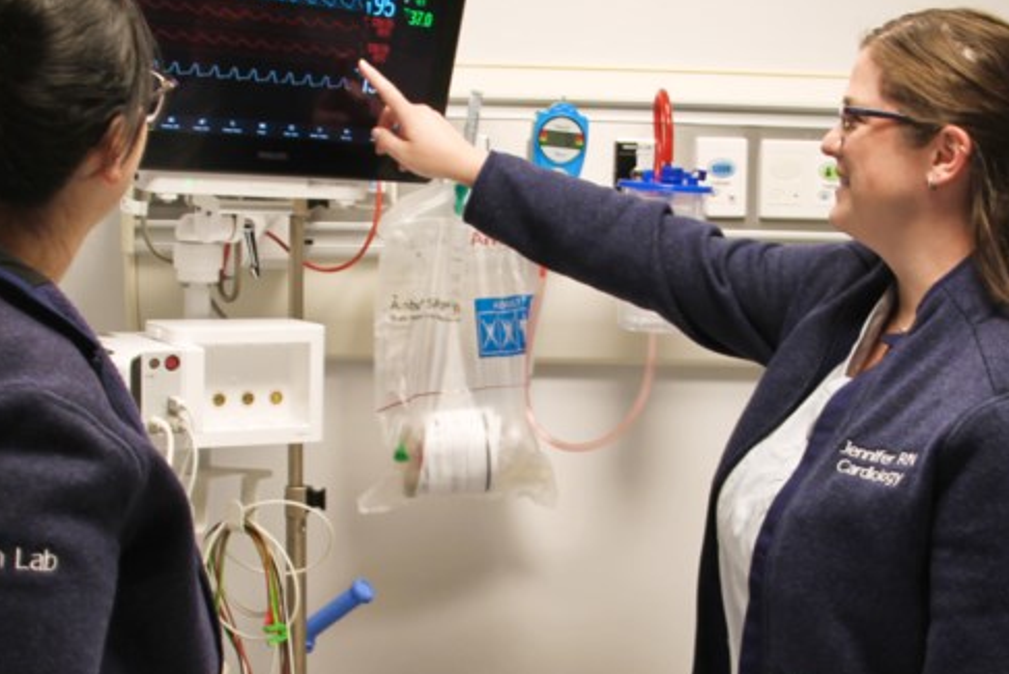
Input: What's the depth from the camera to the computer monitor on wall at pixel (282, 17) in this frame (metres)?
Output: Looks like 2.06 metres.
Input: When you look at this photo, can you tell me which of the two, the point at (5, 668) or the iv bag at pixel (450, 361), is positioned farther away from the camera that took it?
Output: The iv bag at pixel (450, 361) sits farther back.
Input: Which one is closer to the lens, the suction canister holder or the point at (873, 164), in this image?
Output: The point at (873, 164), I think.
